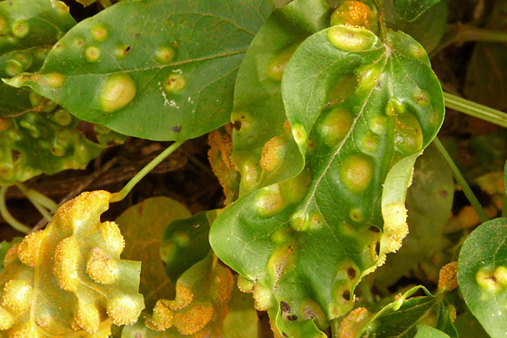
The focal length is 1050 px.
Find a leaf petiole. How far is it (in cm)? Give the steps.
Position in the image: (462, 181)
Opposite edges: (435, 138), (486, 220)
Span in pixels = √((486 − 435)² + (220 − 138)²) = 97 px
Physical span ≈ 1.7 cm
Distance from the camera = focal length × physical span ÷ span in pixels = 1050 × 1.7 ÷ 97 = 18.4 cm
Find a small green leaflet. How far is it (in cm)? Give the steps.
Position in the image: (337, 179)
Opposite edges: (276, 331), (390, 31)
Span in pixels = √((390 − 276)² + (331 − 31)²) = 321 px
Physical span ≈ 5.1 cm
Distance from the camera = focal length × physical span ÷ span in pixels = 1050 × 5.1 ÷ 321 = 16.7 cm
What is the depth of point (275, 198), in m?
0.169
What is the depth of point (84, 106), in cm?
18.2
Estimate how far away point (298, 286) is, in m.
0.170
